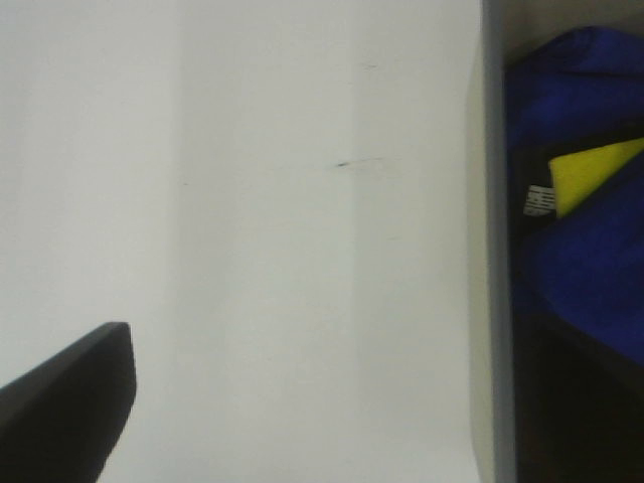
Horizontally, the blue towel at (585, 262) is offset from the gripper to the right.
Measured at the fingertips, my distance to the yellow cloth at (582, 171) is 28.0 cm.
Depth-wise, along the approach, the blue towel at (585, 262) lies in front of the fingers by 18.5 cm.
